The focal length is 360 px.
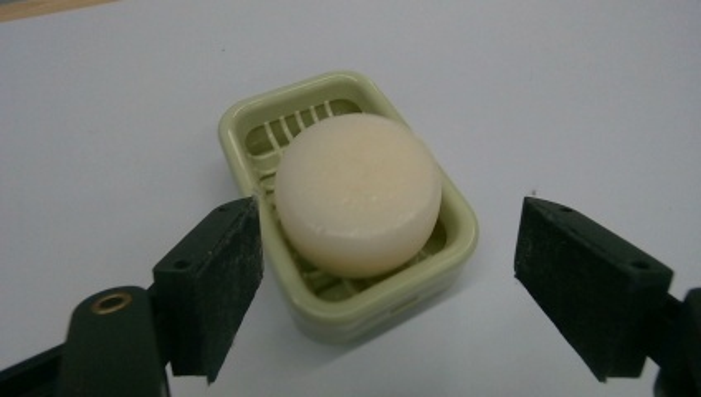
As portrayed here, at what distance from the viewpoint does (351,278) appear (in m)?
0.146

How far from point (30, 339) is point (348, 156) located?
0.508 feet

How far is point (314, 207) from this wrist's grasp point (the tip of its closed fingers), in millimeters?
32

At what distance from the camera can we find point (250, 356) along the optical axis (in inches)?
5.86

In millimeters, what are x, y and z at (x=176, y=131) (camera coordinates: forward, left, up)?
(211, 102, 39)

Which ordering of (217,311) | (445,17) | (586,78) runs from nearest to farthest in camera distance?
(217,311)
(586,78)
(445,17)

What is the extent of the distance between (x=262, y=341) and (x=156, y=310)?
9.6 cm

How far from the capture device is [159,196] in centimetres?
18.8

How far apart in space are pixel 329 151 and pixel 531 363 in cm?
12.3

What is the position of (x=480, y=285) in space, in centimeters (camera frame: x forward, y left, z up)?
(16.7, -6.1, -4.1)

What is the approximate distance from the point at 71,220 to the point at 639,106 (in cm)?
34.0

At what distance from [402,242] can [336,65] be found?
15.8cm

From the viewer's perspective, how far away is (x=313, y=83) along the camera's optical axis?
0.189 m

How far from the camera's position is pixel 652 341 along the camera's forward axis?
64mm

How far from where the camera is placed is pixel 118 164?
19.8cm

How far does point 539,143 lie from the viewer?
0.213m

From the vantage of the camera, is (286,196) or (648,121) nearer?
(286,196)

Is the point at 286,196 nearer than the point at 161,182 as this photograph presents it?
Yes

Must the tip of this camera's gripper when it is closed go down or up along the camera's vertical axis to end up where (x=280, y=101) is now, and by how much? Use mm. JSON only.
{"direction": "up", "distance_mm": 56}

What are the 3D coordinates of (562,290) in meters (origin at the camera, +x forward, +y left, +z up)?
(0.079, -0.048, -0.021)

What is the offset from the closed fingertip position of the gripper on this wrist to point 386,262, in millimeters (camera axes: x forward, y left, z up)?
(22, -3, -17)

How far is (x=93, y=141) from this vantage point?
20.6cm

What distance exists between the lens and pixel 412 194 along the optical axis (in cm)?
13.7

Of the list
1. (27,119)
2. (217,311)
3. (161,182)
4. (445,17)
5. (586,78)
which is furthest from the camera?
(445,17)

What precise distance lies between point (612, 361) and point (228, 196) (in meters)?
0.170

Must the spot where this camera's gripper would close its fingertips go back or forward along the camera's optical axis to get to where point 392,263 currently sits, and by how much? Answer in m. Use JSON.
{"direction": "forward", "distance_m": 0.025}

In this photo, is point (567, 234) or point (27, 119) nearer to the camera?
point (567, 234)
